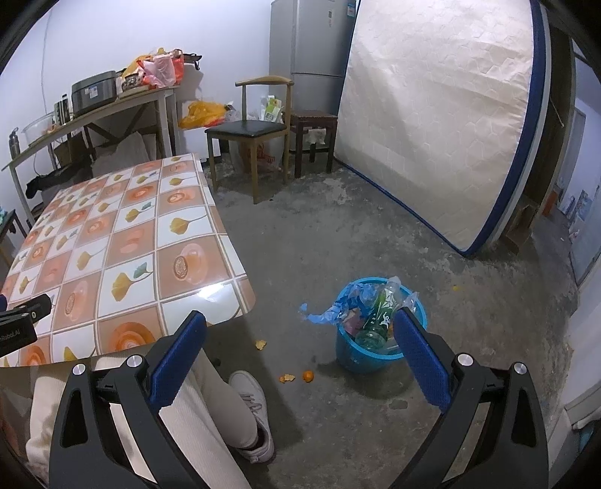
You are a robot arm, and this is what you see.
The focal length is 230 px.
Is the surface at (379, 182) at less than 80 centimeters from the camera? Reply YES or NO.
NO.
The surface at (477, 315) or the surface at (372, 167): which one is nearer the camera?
The surface at (477, 315).
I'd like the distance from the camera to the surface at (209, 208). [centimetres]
About 39 centimeters.
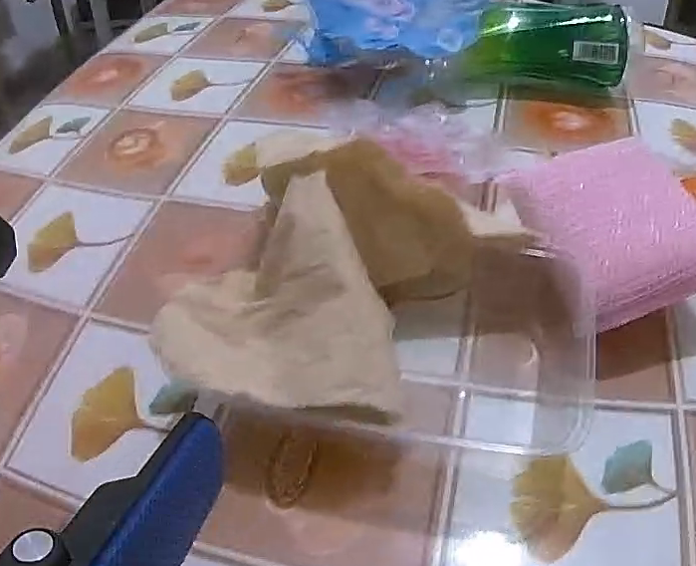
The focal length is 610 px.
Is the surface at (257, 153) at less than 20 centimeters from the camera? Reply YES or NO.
NO.
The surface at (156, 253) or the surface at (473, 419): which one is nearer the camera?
The surface at (473, 419).
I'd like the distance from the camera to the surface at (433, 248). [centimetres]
About 25 centimeters.
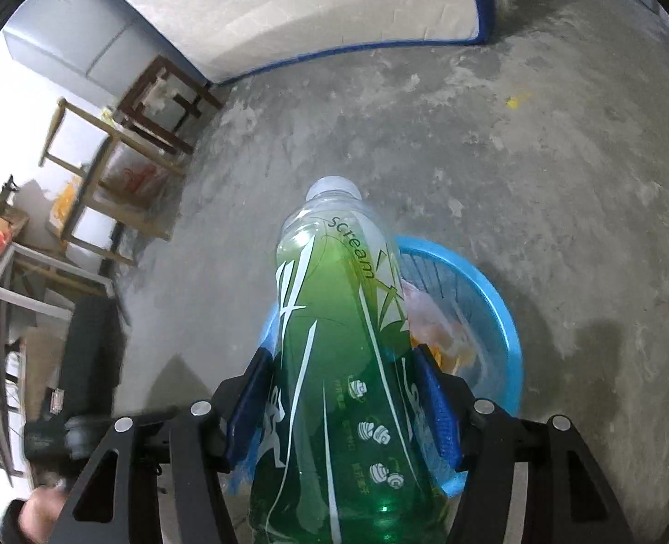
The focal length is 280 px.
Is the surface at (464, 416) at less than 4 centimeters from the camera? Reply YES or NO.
NO.
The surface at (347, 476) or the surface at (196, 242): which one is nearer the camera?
The surface at (347, 476).
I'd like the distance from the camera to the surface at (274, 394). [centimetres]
About 10 centimeters.
